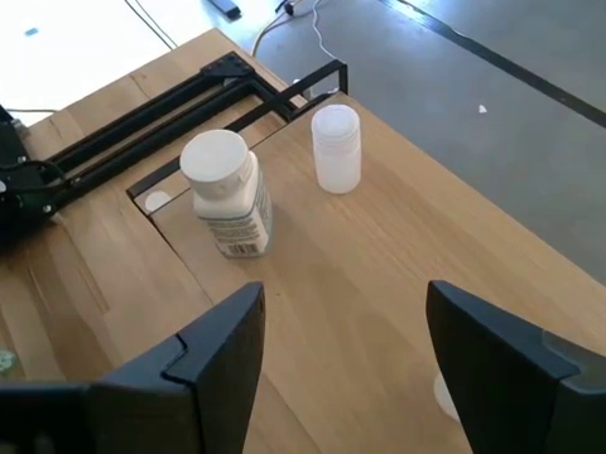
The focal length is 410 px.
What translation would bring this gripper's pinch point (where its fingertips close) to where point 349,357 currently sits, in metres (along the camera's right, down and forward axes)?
(0.015, 0.061, 0.139)

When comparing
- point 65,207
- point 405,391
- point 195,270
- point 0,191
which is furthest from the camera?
point 65,207

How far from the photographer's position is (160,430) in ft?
0.158

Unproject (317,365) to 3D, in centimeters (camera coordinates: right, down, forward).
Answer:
(0.9, 8.4, 24.8)

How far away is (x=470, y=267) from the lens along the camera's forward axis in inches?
10.52

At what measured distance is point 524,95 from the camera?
5.435ft

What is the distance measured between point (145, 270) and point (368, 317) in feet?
0.995

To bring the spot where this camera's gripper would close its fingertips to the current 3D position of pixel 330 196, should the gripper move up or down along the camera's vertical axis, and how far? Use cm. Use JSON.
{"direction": "up", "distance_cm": 4.2}

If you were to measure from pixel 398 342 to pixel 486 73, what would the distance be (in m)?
1.822

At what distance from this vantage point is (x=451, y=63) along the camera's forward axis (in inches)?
70.92

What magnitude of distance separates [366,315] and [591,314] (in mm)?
136

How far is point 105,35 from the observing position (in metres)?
2.325

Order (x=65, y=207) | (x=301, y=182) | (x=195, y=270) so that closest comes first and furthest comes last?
(x=195, y=270)
(x=301, y=182)
(x=65, y=207)

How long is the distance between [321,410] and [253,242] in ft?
0.367

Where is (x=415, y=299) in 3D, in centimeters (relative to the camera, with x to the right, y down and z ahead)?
(7.3, 4.7, 26.1)

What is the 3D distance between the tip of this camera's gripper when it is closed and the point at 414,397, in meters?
0.154

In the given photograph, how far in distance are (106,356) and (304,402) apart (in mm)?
274

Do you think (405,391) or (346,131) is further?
(346,131)

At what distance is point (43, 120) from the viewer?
0.615 meters

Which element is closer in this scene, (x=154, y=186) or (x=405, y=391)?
(x=405, y=391)

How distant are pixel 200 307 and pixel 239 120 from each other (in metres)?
0.246

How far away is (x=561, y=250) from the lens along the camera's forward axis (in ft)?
4.229

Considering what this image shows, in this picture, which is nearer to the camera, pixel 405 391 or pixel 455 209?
pixel 405 391

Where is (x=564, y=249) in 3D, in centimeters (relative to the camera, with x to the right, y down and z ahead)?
(84.7, 7.1, 129.0)

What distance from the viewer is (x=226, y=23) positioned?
7.066ft

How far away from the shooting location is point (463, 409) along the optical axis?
3.37 inches

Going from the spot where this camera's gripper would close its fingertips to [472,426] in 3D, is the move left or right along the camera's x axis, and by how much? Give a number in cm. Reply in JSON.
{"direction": "right", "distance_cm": 2.1}
